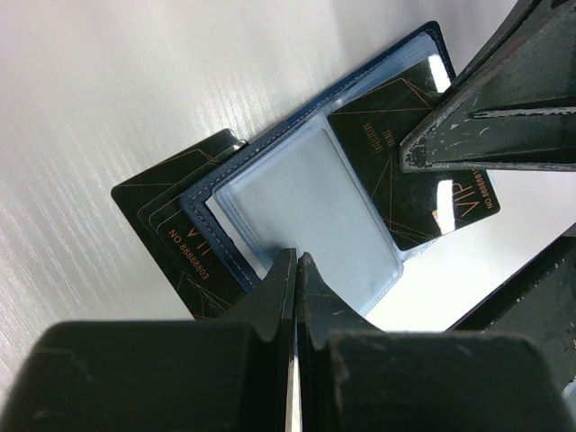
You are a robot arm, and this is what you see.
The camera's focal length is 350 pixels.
1. Give me the depth of the spot at pixel [363, 400].
[A] 6.3 centimeters
[B] 1.4 centimeters
[C] 13.2 centimeters
[D] 3.0 centimeters
[D] 3.0 centimeters
2. What is the range offset of the spot at pixel [53, 130] behind the spot at pixel [130, 409]?
[A] 8.8 centimeters
[B] 18.2 centimeters
[C] 4.3 centimeters
[D] 37.4 centimeters
[A] 8.8 centimeters
3. how far the spot at pixel [53, 130] from the spot at pixel [472, 70]
[A] 16.3 centimeters
[B] 10.9 centimeters
[A] 16.3 centimeters
4. Which lies at a shorter distance from the camera: the spot at pixel [116, 229] or the spot at pixel [503, 157]?
[A] the spot at pixel [116, 229]
[B] the spot at pixel [503, 157]
[A] the spot at pixel [116, 229]
5. distance from the spot at pixel [363, 400] to the spot at pixel [130, 409]?
2.0 centimeters
6. Could you estimate how far the spot at pixel [215, 241] is from the camera?
[A] 8.0 centimeters
[B] 14.4 centimeters
[C] 4.4 centimeters
[D] 25.9 centimeters
[B] 14.4 centimeters
7. Range to the spot at pixel [472, 70]?
[A] 8.7 centimeters
[B] 24.9 centimeters
[C] 14.7 centimeters
[D] 42.3 centimeters
[C] 14.7 centimeters
